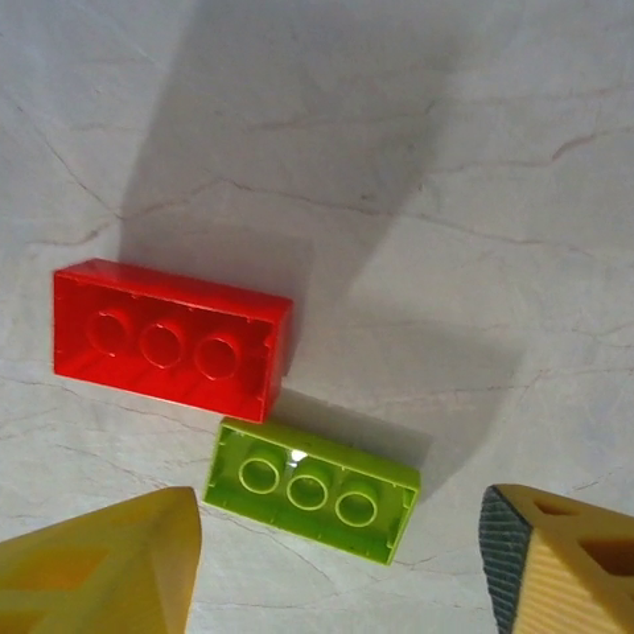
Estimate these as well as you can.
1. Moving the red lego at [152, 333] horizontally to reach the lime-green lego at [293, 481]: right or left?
right
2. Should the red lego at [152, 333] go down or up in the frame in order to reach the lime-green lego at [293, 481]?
down
